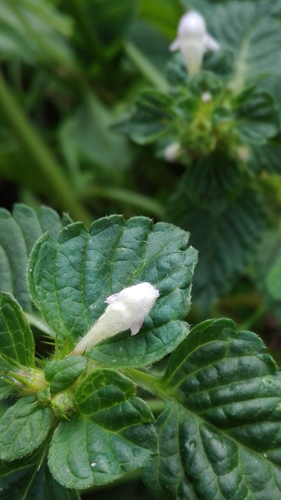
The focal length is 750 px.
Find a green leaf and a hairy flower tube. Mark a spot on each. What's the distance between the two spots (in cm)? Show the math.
Green leaf: at (107, 274), depth ≈ 11.2 cm
Hairy flower tube: at (120, 314), depth ≈ 10.6 cm
Gap across the image ≈ 0.6 cm
Depth gap = 11.2 − 10.6 = 0.6 cm
Distance = √(gap across the image² + depth gap²) = √(0.6² + 0.6²) = 0.8 cm
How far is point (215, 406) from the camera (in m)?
0.111
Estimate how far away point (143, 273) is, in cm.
11.0
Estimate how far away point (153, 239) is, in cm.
11.2
